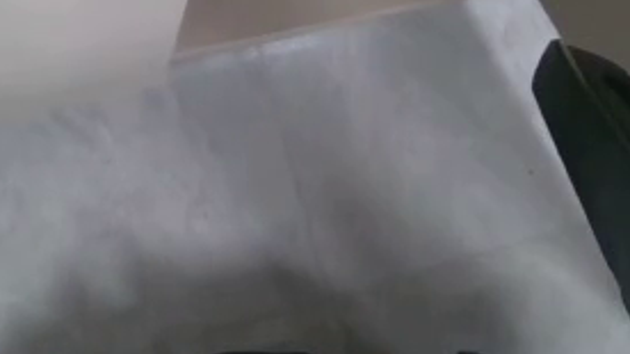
Between the point at (x=37, y=5) and the point at (x=567, y=298), the lens is nearest to the point at (x=37, y=5).
The z-distance from the camera to the point at (x=359, y=311) is 77.1 cm.
In this image, the depth of the point at (x=291, y=298) is roughly 75.2 cm.
The point at (x=307, y=156) lies at roughly 77.9 cm from the camera.
Looking through the camera, the point at (x=441, y=286) is about 79.9 cm away.
